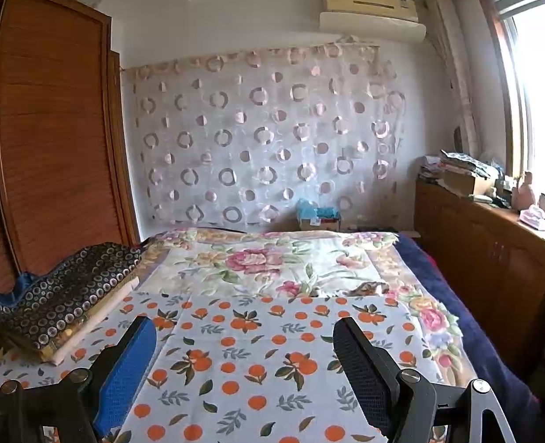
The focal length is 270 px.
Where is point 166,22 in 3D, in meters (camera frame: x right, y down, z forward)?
(-0.844, -1.750, 1.825)

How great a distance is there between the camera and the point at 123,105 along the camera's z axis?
6.667 feet

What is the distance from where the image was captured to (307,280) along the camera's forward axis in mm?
1017

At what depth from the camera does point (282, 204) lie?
2203 millimetres

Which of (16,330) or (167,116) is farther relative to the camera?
(167,116)

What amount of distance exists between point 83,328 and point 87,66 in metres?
1.244

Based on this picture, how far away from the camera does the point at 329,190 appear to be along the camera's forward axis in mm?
2159

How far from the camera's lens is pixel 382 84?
1.892 m

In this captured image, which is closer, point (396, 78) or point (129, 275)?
point (129, 275)

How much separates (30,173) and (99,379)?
3.479 ft

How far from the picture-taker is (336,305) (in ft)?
1.496

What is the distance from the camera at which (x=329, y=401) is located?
0.877ft

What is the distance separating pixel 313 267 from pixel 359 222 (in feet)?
4.011

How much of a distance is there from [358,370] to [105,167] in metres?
1.435

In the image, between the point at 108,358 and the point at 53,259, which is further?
the point at 53,259

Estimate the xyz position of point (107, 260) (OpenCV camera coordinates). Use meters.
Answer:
(-0.354, 0.078, 0.522)

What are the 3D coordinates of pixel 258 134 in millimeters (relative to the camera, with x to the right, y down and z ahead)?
(-96, -665, 2062)

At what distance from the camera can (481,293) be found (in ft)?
3.941

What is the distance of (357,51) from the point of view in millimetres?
1828

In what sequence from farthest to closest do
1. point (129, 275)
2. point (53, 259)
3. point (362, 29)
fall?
point (362, 29) > point (53, 259) > point (129, 275)

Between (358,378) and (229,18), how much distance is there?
8.040 ft

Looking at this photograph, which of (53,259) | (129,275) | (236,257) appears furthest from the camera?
(236,257)

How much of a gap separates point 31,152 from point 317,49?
1.982 m
